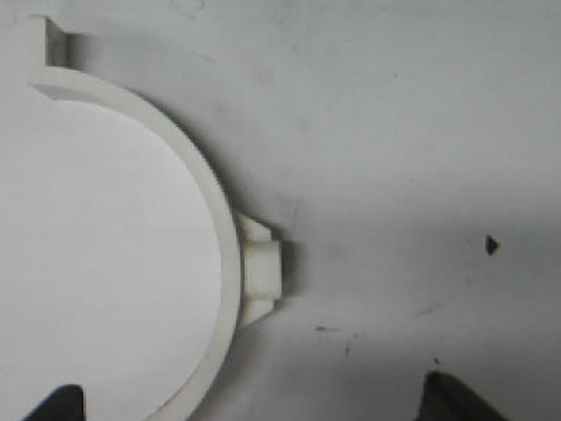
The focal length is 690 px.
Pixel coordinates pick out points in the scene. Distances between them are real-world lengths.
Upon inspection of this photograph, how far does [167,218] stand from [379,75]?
0.083 meters

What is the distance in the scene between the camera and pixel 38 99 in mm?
227

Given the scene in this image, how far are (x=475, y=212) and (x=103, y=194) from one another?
0.120 m

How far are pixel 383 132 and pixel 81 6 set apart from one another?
106 mm

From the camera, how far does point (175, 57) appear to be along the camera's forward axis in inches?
8.98

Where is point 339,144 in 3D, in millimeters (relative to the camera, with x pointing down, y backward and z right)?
(-21, -227, 19)

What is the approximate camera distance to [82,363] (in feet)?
0.726

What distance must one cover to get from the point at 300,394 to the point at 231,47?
11.5 cm

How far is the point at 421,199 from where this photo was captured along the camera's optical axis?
0.226 m

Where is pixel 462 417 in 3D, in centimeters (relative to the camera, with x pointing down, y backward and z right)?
(2.9, -9.7, 2.5)

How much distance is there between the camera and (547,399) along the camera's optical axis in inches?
8.78

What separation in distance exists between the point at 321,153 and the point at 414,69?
0.131ft

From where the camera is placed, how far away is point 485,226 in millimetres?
226

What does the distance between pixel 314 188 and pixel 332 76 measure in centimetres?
3.7

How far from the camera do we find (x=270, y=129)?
8.95 inches

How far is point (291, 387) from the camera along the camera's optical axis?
8.73 inches

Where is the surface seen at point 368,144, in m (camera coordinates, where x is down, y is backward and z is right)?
(-0.021, -0.227, 0.028)

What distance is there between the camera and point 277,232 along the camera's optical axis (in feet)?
0.739
